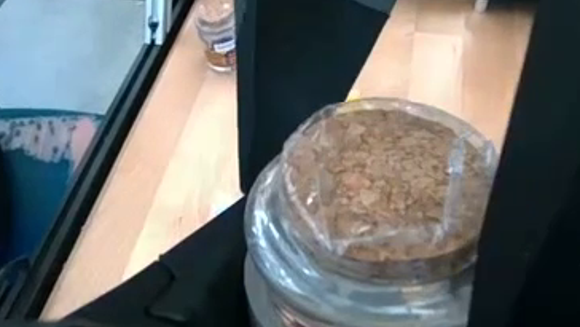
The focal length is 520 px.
Estimate the distance from the camera to point [18, 35]. (Unit: millimetres) Return JSON.
=> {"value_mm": 1765}
Can you tell how far point [513, 294] is from the camera in millimetres? Return JSON.
=> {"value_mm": 61}
Not the pixel distance, the real one: how far is point [215, 318] from point [171, 262] in millimetres? Return JSON.
=> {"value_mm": 10}
Estimate how far from the lens point [185, 251] is. (Unit: millimetres) Return JSON.
=> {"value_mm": 79}
Point [61, 88] farther than point [171, 262] by in millimetres? Return JSON.
=> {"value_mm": 1526}
Find the distance between point [215, 318] and the camera. (Unit: millimetres) Return JSON.
=> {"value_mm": 72}
